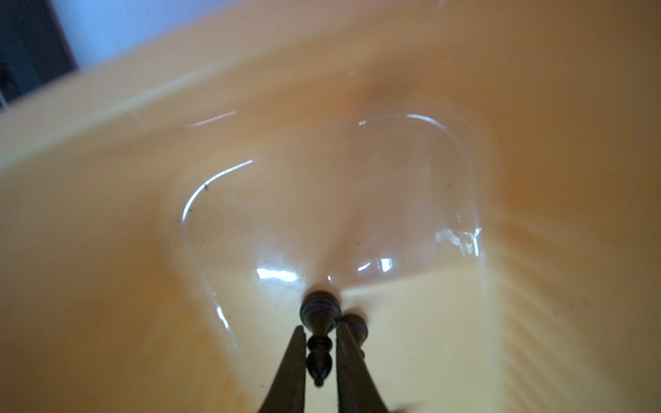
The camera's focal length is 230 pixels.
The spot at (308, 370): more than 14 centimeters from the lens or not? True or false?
False
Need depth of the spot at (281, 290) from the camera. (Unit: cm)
Approx. 11.3 centimeters
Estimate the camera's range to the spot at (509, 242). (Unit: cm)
Approx. 9.3 centimeters
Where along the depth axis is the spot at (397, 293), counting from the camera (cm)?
Approx. 11.1 centimeters
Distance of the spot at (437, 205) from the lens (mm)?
Approx. 97 millimeters
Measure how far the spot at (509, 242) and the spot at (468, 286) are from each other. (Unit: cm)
Approx. 2.8 centimeters
